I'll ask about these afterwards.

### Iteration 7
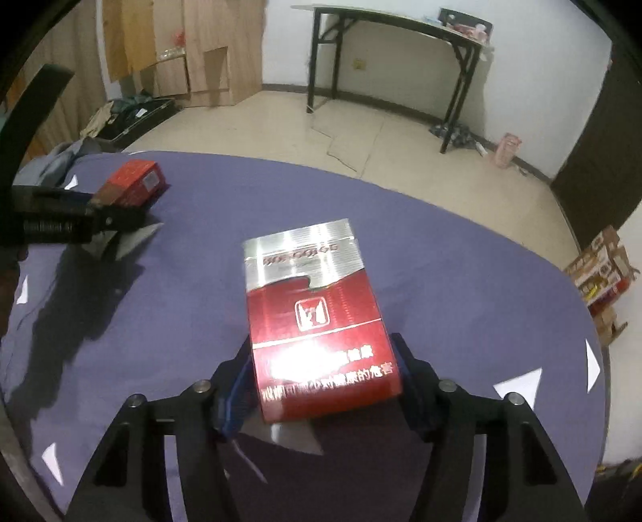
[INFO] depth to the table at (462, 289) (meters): 0.15
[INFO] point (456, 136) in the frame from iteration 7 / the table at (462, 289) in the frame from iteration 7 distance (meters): 1.71
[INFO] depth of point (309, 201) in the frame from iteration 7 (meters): 0.18

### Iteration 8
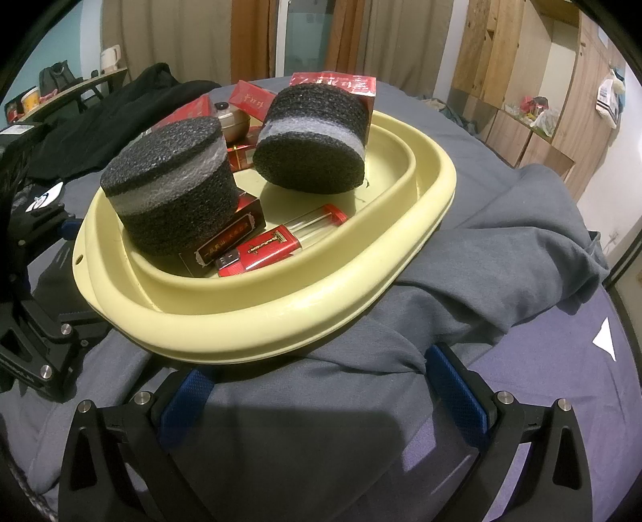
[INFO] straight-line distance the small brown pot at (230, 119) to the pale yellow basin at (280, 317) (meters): 0.17

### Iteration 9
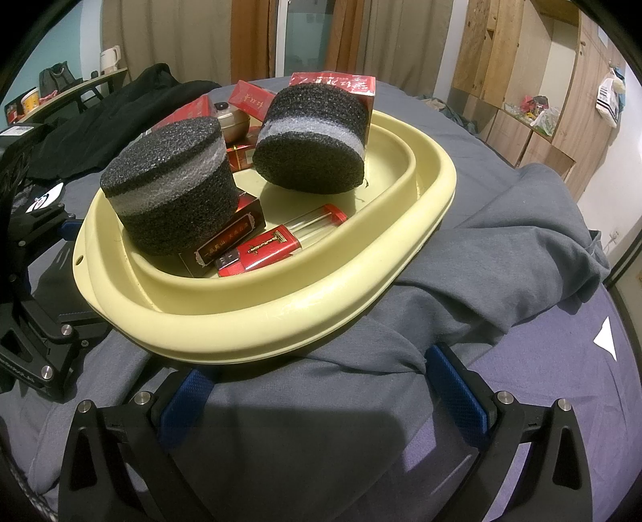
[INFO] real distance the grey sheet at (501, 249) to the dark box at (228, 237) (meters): 0.15
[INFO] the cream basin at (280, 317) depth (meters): 0.07
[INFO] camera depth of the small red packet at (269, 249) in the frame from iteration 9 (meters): 0.11

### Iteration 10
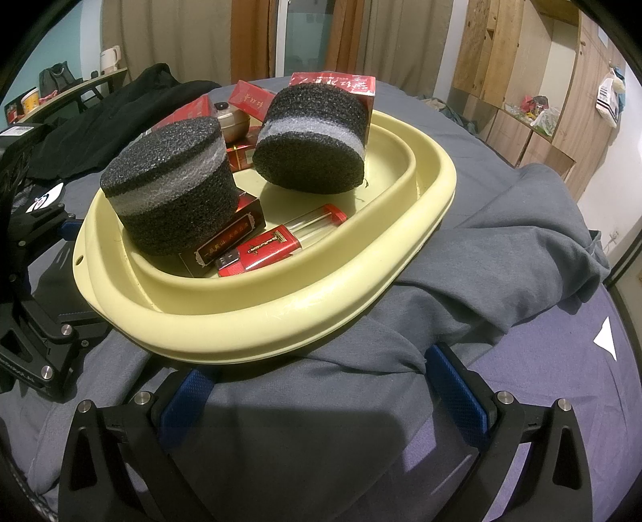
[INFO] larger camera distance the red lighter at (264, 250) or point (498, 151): point (498, 151)
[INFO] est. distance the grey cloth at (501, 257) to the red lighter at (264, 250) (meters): 0.13
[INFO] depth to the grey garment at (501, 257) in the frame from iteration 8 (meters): 0.11
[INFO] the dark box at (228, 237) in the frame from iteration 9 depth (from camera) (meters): 0.12
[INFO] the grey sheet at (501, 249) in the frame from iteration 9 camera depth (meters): 0.12
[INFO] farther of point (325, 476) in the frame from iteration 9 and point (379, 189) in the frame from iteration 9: point (379, 189) in the frame from iteration 9
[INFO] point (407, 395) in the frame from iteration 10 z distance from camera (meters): 0.09
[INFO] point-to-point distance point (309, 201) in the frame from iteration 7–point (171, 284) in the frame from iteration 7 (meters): 0.11
